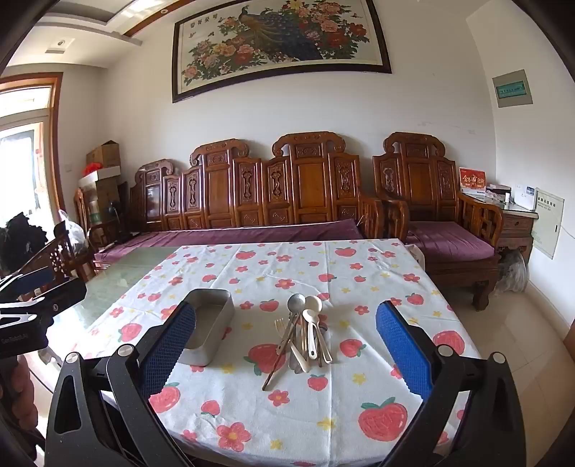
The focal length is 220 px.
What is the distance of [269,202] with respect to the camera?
1.56 m

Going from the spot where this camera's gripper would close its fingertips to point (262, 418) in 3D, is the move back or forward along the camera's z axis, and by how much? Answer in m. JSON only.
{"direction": "forward", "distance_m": 0.133}

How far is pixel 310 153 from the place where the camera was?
4.792ft

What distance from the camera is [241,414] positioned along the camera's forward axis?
0.885ft

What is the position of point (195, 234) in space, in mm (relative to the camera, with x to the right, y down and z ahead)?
(-676, -61, 1550)

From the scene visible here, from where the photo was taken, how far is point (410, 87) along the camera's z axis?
1.18 m

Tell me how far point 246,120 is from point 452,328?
67.70 inches

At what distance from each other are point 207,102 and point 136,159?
931mm

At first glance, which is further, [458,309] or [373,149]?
[373,149]

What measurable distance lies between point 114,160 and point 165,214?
93.1 centimetres

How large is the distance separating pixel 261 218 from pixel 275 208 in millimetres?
122

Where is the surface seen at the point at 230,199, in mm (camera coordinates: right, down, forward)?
(-417, -323, 1611)

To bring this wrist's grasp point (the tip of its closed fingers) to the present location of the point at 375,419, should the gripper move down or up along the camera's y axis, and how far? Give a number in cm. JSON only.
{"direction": "down", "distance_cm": 23.2}

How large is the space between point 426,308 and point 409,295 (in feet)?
0.22

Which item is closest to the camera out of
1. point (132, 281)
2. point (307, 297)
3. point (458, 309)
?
point (307, 297)

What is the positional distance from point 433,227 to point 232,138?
5.090 ft

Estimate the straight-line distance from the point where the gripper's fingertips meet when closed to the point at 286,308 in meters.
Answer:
0.42

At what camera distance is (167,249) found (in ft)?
3.30

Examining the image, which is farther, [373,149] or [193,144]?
[193,144]

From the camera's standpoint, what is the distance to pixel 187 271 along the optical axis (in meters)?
0.77

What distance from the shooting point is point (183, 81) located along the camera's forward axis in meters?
1.38

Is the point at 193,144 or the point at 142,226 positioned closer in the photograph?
the point at 193,144

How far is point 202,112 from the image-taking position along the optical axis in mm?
1494

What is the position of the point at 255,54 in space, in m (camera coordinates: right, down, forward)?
(-0.239, -1.464, 1.247)

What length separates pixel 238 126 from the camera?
4.935ft

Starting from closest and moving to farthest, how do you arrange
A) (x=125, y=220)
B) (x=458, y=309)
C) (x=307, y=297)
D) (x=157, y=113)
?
(x=307, y=297)
(x=458, y=309)
(x=157, y=113)
(x=125, y=220)

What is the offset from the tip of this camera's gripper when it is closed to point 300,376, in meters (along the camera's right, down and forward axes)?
(0.024, 0.201, 0.212)
